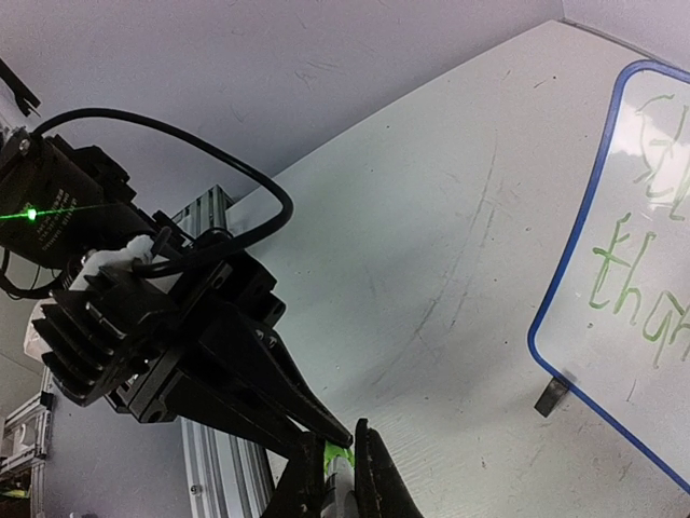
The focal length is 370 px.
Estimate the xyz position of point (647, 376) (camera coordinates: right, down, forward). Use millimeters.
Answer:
(189, 70, 164)

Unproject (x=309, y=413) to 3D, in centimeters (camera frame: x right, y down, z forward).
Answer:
(-1.2, 6.8, 15.4)

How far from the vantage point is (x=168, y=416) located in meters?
0.158

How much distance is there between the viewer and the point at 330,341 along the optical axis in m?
0.374

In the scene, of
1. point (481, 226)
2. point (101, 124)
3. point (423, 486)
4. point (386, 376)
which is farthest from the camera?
point (101, 124)

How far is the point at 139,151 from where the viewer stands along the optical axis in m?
0.523

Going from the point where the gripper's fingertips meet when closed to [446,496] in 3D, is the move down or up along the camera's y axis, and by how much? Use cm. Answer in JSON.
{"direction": "down", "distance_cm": 13.1}

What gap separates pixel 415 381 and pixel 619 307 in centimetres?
18.3

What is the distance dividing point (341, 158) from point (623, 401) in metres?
0.479

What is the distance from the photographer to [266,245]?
1.682 feet

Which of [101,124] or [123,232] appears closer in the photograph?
[123,232]

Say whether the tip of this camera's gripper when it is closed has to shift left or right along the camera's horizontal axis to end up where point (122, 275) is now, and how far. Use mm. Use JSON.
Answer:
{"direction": "left", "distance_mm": 63}

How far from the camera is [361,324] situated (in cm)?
36.9

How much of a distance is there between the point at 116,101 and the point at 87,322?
1.738ft

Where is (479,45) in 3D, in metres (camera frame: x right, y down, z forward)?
(0.255, -0.386, 0.561)

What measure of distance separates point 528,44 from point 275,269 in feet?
1.837

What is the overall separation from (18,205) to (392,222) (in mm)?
367

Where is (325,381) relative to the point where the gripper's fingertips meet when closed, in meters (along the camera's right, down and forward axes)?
(-0.014, 0.067, 0.256)

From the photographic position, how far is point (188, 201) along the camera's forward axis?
0.621 meters

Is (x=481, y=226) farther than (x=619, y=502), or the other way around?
(x=481, y=226)

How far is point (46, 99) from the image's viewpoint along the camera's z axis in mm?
406

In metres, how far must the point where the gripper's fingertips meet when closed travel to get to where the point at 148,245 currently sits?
0.093

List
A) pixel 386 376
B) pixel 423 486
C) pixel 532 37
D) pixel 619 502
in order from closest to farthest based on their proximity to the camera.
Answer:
pixel 619 502, pixel 423 486, pixel 386 376, pixel 532 37

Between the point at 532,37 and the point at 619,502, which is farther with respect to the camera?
the point at 532,37

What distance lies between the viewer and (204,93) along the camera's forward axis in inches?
19.58

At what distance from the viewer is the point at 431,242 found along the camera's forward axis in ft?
1.260

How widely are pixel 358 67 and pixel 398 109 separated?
9.4cm
